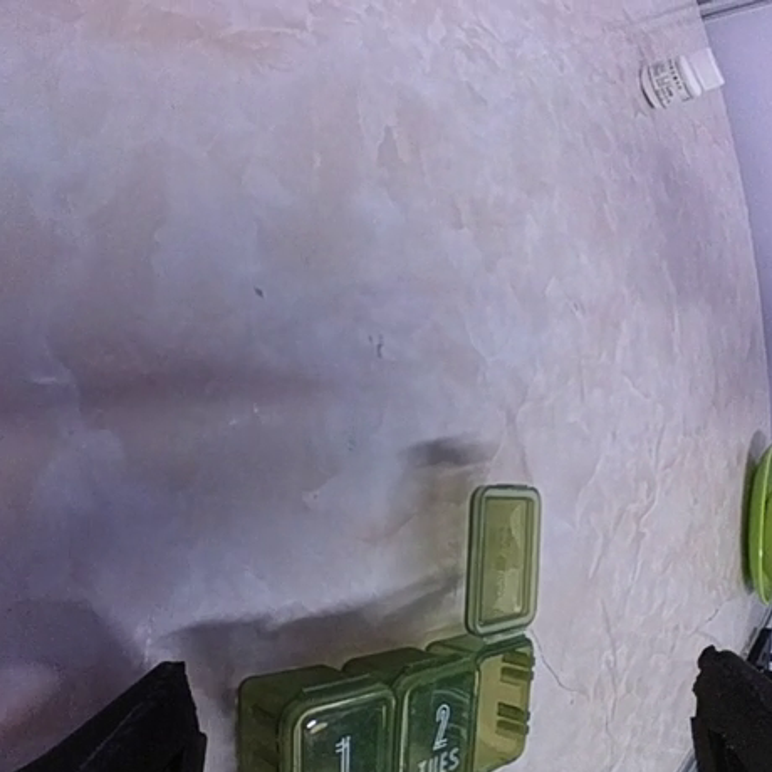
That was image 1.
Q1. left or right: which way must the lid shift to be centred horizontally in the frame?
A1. left

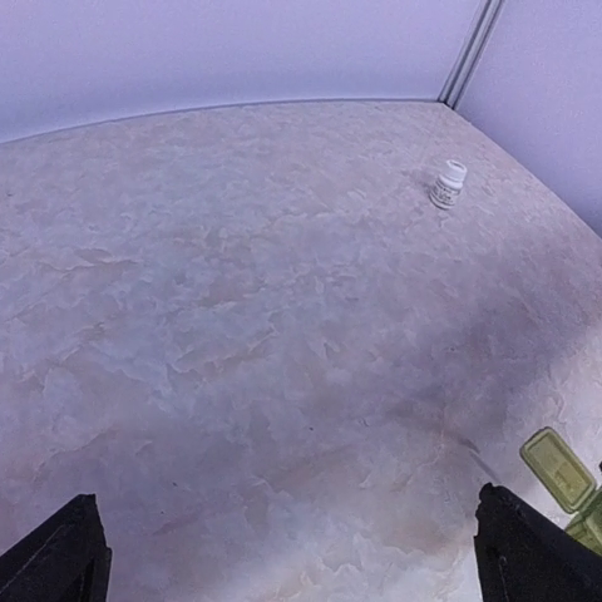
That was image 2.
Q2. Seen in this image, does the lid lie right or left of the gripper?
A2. right

